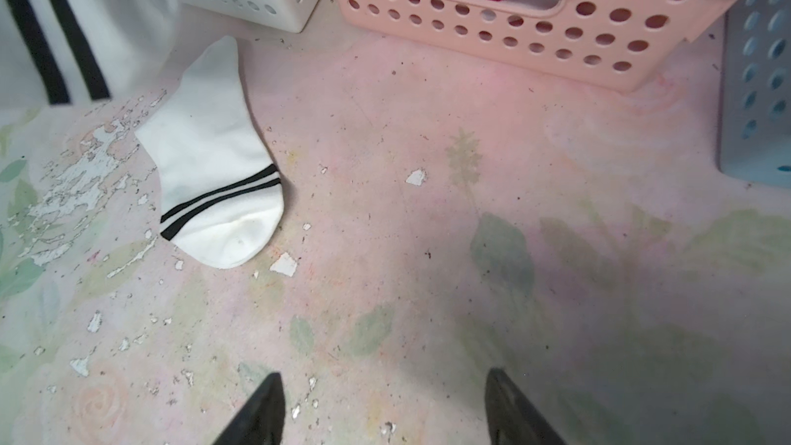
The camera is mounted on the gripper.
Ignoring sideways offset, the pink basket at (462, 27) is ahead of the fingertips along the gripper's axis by 16.6 cm.
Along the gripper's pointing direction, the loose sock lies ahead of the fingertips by 14.7 cm.
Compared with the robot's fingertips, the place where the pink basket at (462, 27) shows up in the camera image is higher.
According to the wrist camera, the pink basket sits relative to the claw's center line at 8.2 cm up.
